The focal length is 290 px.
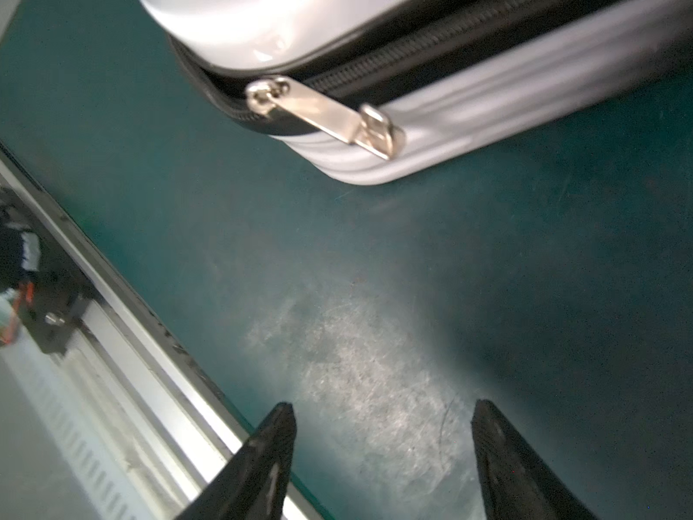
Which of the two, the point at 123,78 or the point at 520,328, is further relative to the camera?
the point at 123,78

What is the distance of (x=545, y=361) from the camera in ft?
0.518

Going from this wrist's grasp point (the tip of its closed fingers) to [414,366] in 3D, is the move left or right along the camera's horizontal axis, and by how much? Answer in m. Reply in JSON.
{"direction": "right", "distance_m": 0.036}

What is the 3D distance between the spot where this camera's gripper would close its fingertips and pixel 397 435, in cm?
10.6

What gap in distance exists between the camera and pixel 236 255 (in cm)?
24.4

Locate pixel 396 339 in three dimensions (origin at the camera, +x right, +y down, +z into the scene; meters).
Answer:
(0.034, 0.049, 0.190)

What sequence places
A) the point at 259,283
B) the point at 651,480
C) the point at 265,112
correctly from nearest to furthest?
the point at 265,112
the point at 651,480
the point at 259,283

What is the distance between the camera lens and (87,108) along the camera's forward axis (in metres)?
0.339

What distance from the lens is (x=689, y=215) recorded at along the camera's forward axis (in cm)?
14.1

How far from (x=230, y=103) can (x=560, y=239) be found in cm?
18.0

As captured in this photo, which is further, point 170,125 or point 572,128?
point 170,125

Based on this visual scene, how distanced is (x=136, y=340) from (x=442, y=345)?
0.262 m

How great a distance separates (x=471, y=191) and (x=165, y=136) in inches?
11.07

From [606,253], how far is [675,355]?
0.057 m

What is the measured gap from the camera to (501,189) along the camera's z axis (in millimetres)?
177

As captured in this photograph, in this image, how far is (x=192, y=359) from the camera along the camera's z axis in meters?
0.249

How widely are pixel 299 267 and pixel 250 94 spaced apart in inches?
5.37

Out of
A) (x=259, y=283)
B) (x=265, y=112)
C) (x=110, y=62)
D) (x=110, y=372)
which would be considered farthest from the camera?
(x=110, y=62)

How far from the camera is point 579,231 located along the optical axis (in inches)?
6.26

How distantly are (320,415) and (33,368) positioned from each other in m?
0.314

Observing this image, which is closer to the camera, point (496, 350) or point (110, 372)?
point (496, 350)

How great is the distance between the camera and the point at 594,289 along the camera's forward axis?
15.3cm

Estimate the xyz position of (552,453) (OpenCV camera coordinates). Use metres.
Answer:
(0.114, 0.100, 0.152)

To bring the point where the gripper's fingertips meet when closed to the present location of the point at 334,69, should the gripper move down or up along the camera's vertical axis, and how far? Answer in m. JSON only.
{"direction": "up", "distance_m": 0.106}

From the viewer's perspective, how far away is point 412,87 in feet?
0.316

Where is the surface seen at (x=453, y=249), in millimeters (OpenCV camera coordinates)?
(70, -6, 184)

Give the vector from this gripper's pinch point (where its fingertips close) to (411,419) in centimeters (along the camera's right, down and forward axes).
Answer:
(3.3, 4.3, 8.6)
